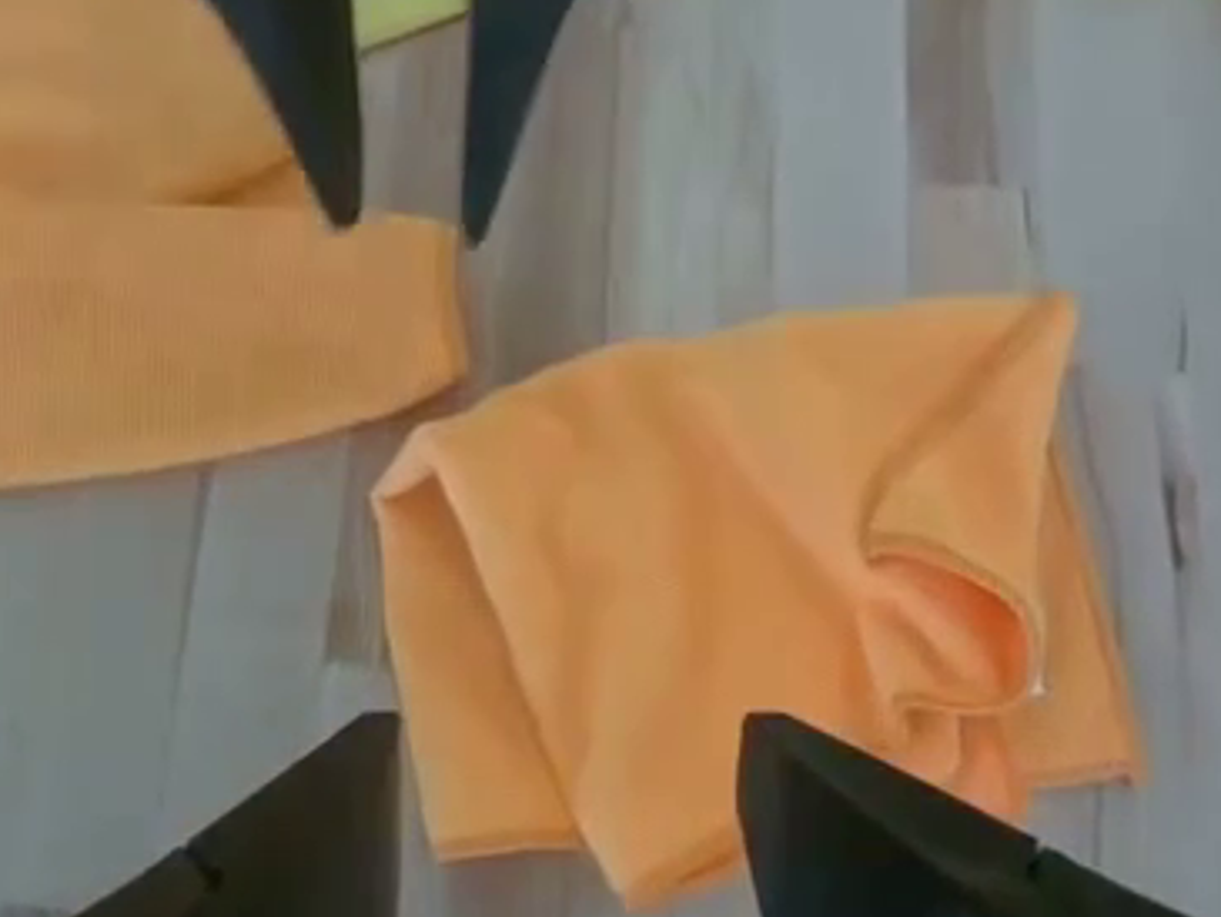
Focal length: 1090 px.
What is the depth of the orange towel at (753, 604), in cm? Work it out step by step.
Real size: about 21.0 cm
Edges: (399, 666), (1085, 547)
Size in pixels = sqrt((1085 - 399)^2 + (666 - 547)^2) = 696 px
Distance = focal length * real size / size in pixels = 1090 * 21.0 / 696 = 32.9 cm
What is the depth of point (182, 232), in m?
0.34
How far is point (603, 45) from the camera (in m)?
0.38
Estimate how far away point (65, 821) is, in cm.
32.6
